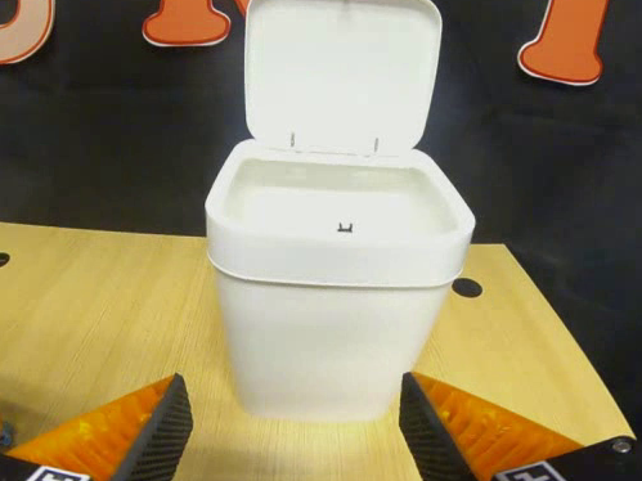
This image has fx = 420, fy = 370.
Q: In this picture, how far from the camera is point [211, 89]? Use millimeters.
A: 520 mm
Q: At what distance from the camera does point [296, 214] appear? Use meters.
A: 0.486 m
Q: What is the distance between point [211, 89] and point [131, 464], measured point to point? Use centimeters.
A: 53.9 cm
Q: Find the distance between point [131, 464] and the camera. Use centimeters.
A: 8.6 cm
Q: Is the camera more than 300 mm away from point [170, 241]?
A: Yes
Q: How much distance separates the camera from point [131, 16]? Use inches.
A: 16.8 in
